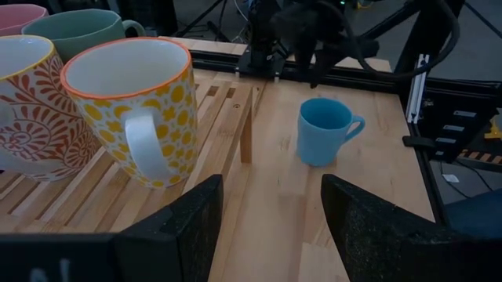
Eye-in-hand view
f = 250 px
For someone facing the camera, would it be right to tell them the blue mug at (326, 118) is on their right compared to the yellow-dotted mug at (128, 77)? Answer: no
Suppose the green mug at (81, 28) gets bumped leftward in the photo. Does that move it toward the centre? Answer: no
Suppose the image is a map with north at the bottom. Is the green mug at (81, 28) north of the blue mug at (326, 118)? Answer: no
If you subtract the horizontal image position of the blue mug at (326, 118) from that of the green mug at (81, 28), measured from the left edge, is the result positive? Answer: no
Suppose a cable pulls the orange-patterned mug at (49, 146) and the blue mug at (326, 118) toward the lens at the same speed. Does the blue mug at (326, 118) arrive first? Answer: no
If pixel size alone were used to judge real size, would that method overestimate or underestimate the green mug at (81, 28) relative to the blue mug at (326, 118)? Answer: overestimate
